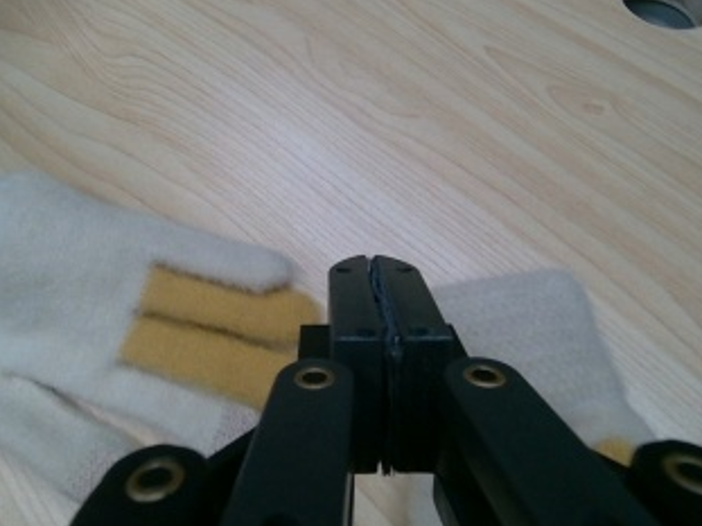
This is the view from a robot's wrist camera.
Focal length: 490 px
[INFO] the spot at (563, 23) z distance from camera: 26.7 centimetres
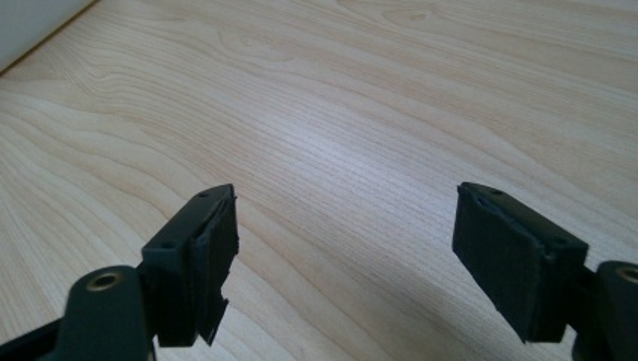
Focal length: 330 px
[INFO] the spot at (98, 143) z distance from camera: 22.1 centimetres
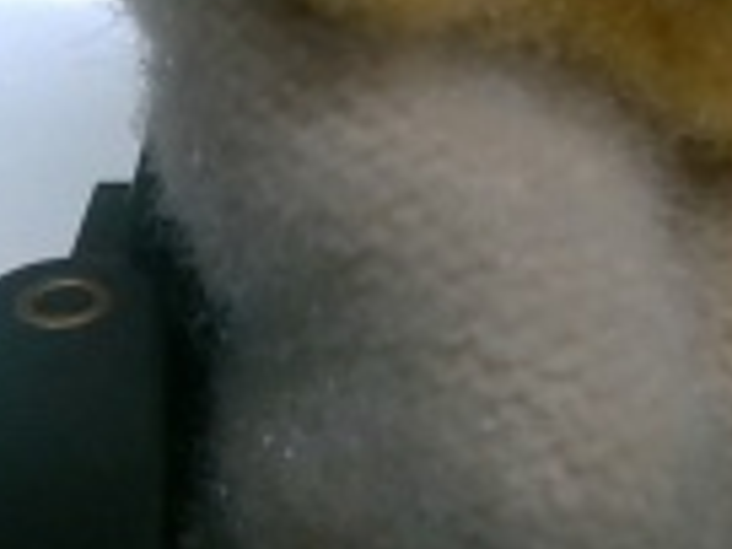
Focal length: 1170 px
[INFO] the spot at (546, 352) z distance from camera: 6.3 centimetres
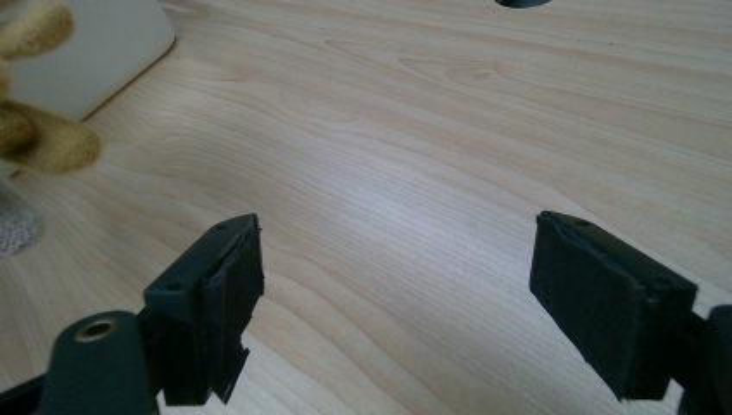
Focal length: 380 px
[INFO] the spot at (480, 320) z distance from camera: 16.2 centimetres
